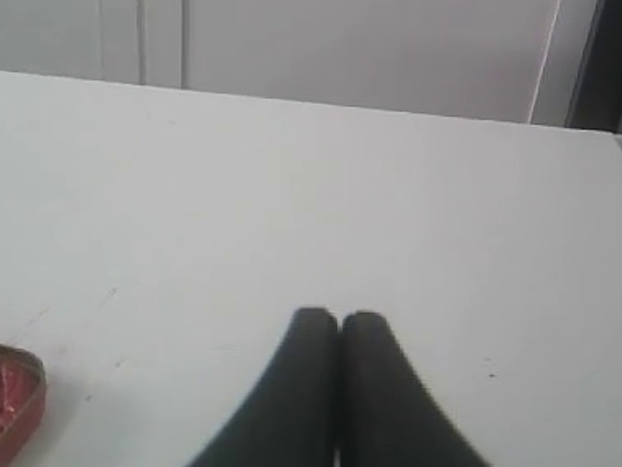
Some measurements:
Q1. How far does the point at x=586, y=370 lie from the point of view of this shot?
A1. 495 mm.

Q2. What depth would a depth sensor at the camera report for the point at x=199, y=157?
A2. Estimated at 683 mm.

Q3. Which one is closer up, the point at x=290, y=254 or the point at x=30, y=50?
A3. The point at x=290, y=254 is in front.

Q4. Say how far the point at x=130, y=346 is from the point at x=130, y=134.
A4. I get 268 mm.

